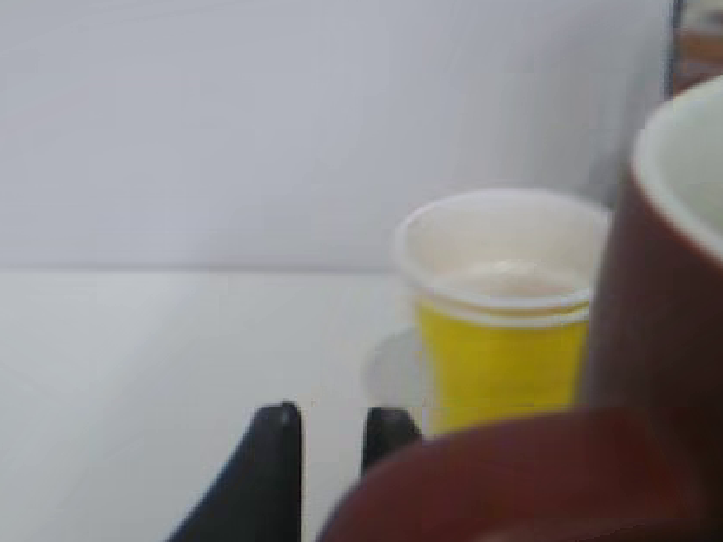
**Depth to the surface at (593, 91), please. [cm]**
36 cm.

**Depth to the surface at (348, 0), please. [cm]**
35 cm.

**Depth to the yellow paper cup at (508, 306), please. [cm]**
24 cm.

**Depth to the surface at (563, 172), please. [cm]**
39 cm.

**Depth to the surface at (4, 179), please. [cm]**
42 cm.

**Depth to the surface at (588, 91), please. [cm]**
37 cm.

